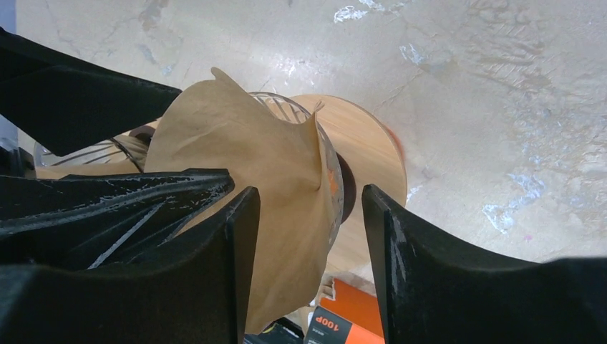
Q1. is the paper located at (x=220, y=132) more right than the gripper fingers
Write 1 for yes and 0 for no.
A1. 0

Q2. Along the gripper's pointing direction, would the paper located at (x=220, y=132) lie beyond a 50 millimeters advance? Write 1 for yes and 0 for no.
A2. 0

